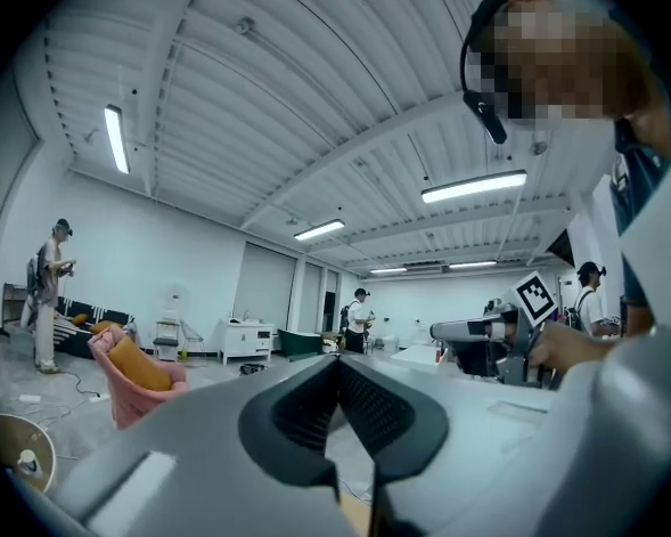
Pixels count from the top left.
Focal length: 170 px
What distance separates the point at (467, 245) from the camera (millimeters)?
3671 mm.
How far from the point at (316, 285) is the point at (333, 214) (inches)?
110.3 in.
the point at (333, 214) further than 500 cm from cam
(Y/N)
N.
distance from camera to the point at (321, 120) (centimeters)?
138.1 cm.
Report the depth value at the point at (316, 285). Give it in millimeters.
5409 mm.
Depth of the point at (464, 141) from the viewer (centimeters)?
130.8 cm.
